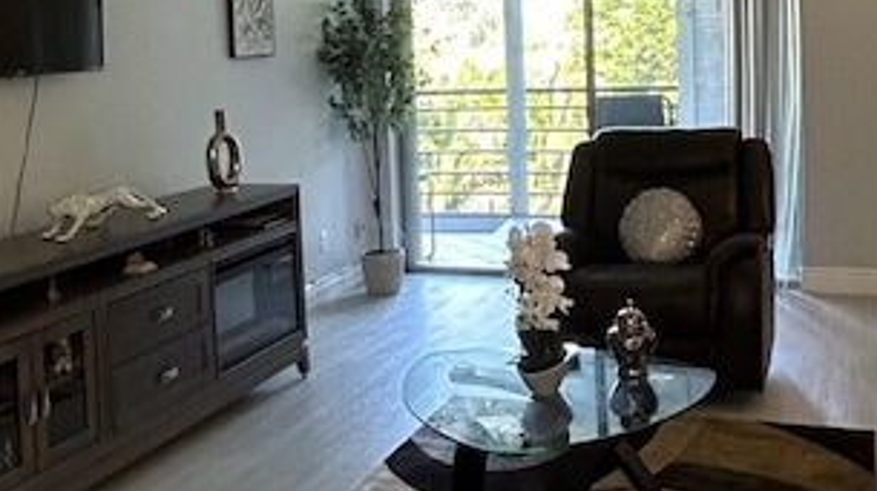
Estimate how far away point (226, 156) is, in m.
4.66
